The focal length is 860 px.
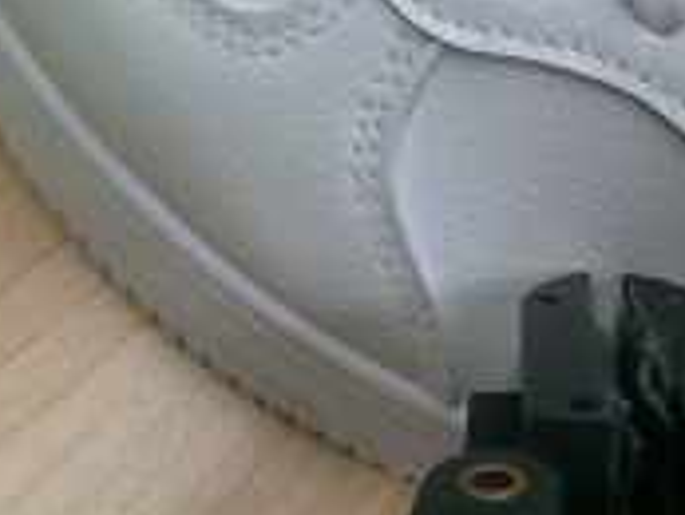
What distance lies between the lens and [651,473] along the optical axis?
0.248 feet

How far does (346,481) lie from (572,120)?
0.073 meters

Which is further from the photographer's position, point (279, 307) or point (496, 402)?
point (279, 307)

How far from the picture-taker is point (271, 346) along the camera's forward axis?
128 millimetres

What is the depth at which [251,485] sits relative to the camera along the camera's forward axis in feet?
0.451

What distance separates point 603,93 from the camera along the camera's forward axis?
0.298 feet

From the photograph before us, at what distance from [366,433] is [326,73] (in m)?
0.055

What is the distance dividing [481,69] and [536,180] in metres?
0.014

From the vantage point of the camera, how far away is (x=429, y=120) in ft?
0.334

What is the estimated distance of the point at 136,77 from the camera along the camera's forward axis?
0.388 feet

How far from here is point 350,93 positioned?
105mm

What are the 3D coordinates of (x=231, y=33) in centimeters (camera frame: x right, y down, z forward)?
(-1.2, -2.7, 11.1)

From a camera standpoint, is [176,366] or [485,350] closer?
[485,350]

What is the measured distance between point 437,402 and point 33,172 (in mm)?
77

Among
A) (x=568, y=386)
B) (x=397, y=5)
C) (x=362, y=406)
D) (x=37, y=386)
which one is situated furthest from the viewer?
(x=37, y=386)

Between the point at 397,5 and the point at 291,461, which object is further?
the point at 291,461

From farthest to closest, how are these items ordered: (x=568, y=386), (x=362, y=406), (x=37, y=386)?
(x=37, y=386) > (x=362, y=406) > (x=568, y=386)

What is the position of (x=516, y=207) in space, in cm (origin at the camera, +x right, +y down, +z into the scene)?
(2.0, -0.6, 9.7)

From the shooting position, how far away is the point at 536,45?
3.66 inches

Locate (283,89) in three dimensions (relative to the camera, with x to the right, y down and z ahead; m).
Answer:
(-0.006, -0.020, 0.109)

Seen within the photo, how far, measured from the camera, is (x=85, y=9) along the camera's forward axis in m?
0.120

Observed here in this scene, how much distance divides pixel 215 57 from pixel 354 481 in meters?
0.068
